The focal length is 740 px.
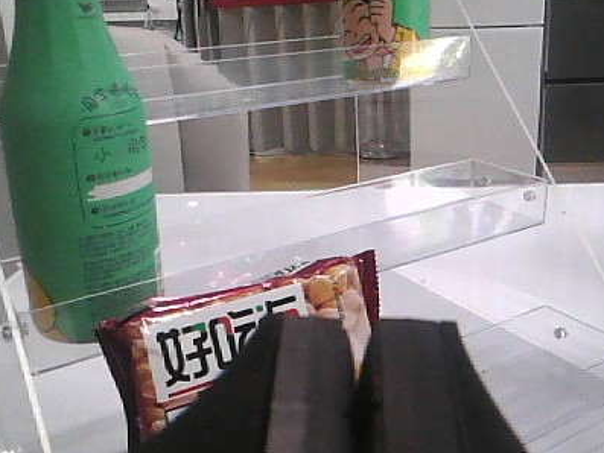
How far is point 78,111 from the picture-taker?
1.115 ft

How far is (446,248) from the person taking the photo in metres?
0.470

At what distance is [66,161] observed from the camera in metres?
0.345

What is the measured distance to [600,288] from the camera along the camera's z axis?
0.633 meters

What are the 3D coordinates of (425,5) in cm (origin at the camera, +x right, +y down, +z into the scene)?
(8.6, -15.5, 51.4)

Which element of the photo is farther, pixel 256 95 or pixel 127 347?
pixel 256 95

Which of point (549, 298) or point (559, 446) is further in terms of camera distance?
point (549, 298)

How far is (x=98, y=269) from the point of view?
1.190 feet

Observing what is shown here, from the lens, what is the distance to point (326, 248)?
1.351ft

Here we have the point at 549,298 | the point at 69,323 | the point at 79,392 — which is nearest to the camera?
the point at 69,323

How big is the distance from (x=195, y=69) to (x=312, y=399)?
383 millimetres

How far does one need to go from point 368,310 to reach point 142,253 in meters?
0.118

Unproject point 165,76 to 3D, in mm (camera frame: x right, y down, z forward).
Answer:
(-79, -87, 439)

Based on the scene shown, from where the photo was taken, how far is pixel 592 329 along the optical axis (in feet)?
1.769

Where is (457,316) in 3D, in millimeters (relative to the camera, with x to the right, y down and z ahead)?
(126, 73, 599)

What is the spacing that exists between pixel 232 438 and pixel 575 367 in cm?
48.2

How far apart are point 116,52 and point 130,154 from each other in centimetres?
4.9

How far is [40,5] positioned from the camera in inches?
13.19

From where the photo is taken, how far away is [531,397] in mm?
482

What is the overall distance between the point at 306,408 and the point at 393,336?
2.1cm

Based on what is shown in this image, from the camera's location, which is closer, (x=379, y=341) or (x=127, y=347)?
(x=379, y=341)

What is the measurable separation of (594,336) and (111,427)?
13.14 inches

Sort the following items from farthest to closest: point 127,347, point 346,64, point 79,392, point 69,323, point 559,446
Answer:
point 79,392 > point 346,64 > point 559,446 > point 69,323 > point 127,347
